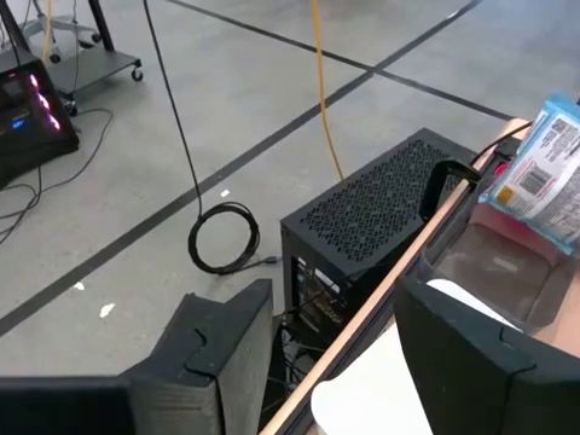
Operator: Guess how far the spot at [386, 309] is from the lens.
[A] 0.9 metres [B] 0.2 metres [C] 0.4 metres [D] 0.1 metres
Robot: C
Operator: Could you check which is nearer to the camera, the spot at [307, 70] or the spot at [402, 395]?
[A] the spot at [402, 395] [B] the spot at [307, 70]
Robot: A
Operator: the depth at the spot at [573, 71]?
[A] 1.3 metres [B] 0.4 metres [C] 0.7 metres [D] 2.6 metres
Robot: D
